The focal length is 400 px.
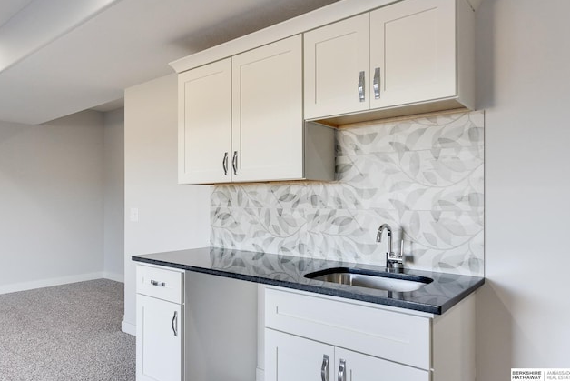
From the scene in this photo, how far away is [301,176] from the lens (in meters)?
2.13

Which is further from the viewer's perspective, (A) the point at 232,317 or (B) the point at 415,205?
(A) the point at 232,317

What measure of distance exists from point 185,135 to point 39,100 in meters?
2.50

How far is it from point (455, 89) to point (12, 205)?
5.82m

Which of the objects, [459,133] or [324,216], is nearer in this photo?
[459,133]

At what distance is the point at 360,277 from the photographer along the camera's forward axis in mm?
2121

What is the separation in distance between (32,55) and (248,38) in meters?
1.66

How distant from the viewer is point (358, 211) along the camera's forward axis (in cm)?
226

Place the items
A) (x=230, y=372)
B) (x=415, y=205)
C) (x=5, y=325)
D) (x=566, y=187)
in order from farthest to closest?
(x=5, y=325) > (x=230, y=372) > (x=415, y=205) > (x=566, y=187)

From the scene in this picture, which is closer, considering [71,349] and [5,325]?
[71,349]

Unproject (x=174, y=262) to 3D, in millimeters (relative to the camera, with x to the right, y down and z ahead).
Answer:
(-652, 424, 2374)

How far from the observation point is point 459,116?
193cm

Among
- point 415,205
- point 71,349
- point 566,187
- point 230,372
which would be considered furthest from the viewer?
point 71,349

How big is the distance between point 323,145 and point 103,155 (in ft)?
16.7

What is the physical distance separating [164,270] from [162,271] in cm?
2

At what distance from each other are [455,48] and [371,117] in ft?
1.85

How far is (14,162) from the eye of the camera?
17.8 ft

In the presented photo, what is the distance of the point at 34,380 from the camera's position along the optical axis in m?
2.76

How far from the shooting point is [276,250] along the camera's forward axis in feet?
8.67

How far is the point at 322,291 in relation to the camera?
1.67m

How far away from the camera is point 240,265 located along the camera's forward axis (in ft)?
7.37

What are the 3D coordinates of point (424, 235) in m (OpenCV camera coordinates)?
(0.71, 0.23, 2.04)

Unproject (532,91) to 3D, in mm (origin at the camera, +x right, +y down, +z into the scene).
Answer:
(1098, -439, 1781)
